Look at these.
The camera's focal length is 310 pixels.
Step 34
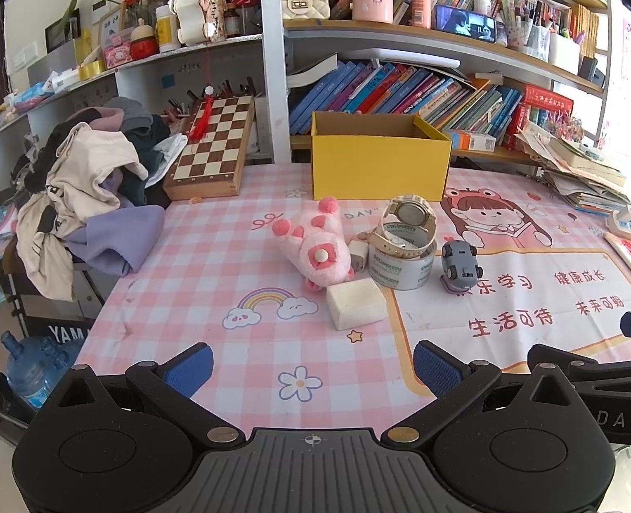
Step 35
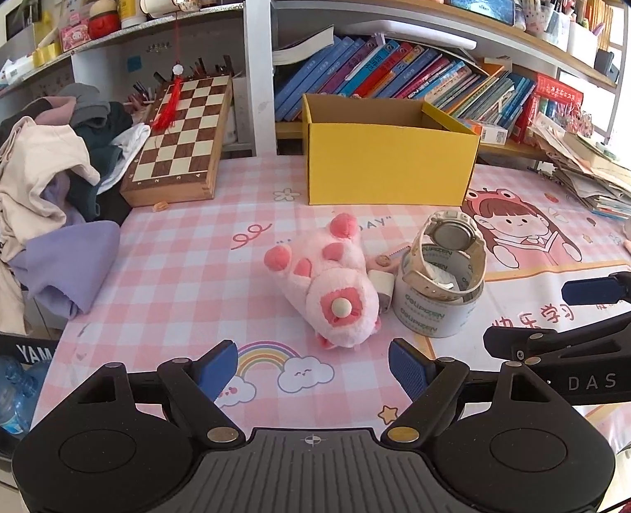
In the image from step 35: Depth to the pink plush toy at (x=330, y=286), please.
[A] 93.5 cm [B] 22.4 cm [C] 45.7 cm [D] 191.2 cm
B

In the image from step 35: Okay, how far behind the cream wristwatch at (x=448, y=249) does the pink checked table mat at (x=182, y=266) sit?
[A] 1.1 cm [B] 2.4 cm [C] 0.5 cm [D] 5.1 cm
D

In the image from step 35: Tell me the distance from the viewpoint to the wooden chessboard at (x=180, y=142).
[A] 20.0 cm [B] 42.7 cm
B

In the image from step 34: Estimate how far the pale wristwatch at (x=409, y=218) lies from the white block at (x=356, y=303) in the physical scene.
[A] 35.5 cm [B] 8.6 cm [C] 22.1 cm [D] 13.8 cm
D

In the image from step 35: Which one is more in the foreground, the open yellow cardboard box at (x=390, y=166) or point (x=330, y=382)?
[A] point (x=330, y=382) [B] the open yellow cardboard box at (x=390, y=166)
A

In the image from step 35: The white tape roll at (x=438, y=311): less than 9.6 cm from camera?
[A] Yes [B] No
B

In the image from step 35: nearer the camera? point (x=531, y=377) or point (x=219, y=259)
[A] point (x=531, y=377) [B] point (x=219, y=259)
A

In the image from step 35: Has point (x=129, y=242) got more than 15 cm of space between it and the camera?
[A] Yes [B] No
A

